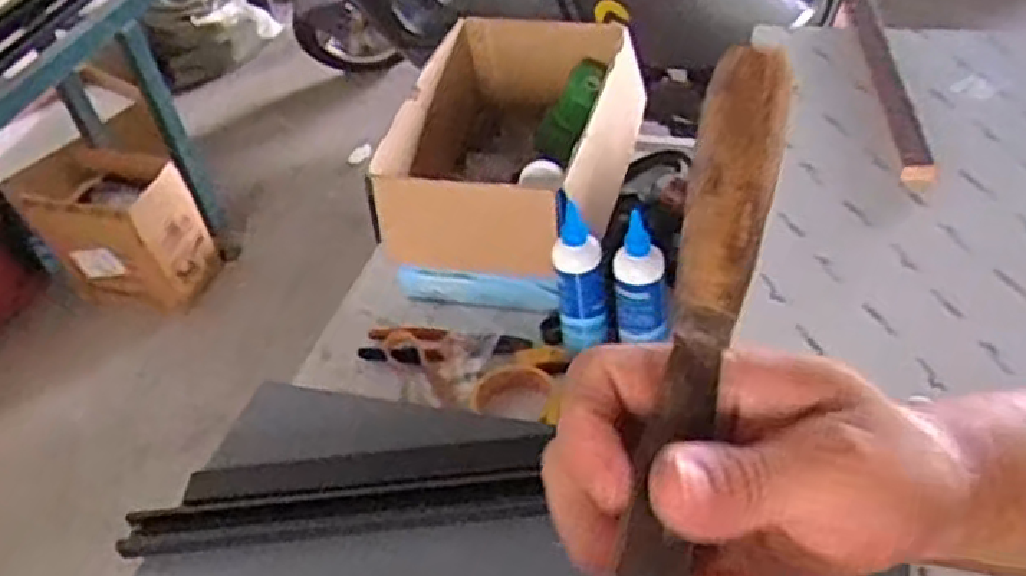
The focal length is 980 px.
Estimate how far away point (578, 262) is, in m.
0.973
